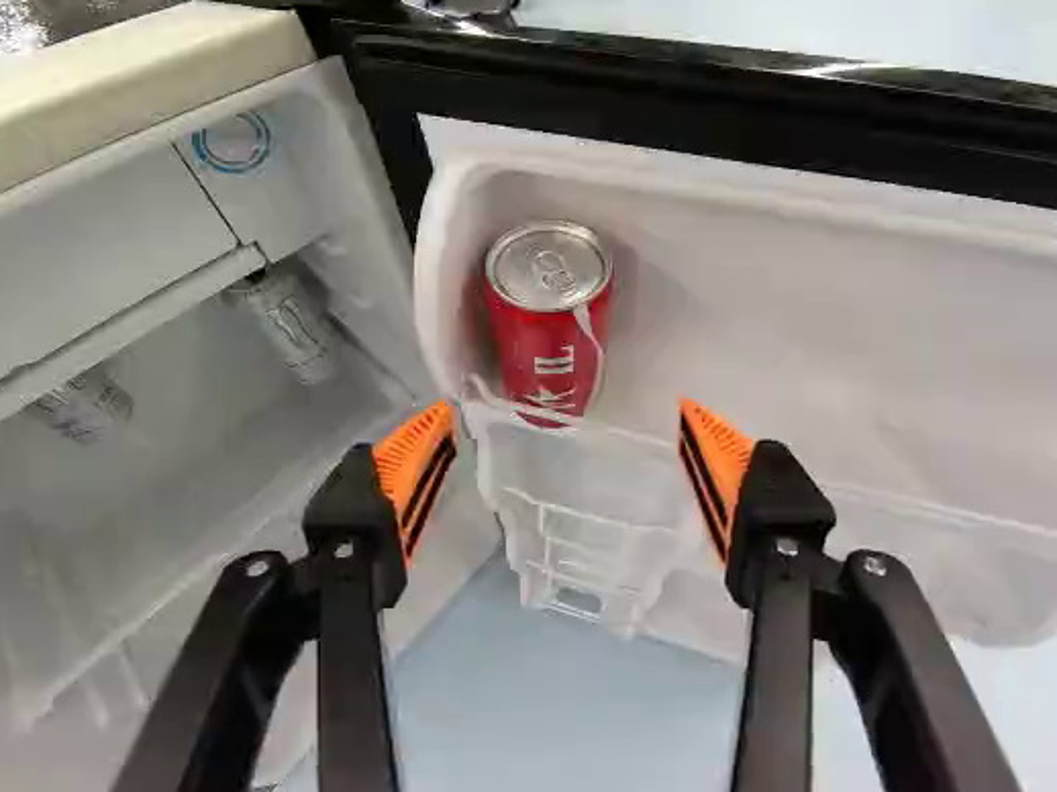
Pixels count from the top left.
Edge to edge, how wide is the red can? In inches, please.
2.1
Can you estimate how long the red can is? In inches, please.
3.7
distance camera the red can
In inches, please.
7.9
